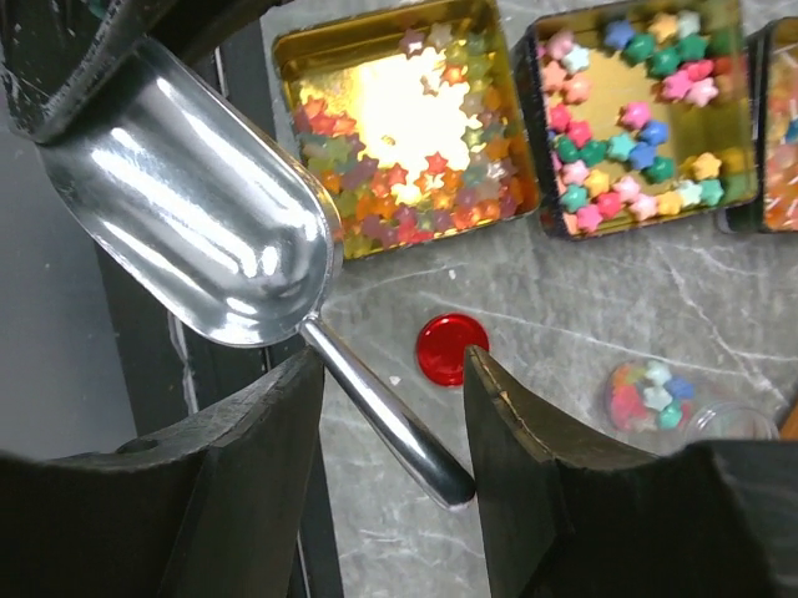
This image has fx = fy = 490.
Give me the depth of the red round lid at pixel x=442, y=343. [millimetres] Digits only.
435
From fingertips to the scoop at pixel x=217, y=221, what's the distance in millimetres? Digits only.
66
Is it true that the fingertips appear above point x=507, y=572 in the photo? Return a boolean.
true
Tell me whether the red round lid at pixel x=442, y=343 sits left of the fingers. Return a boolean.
false
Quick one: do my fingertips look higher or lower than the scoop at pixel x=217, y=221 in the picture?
lower
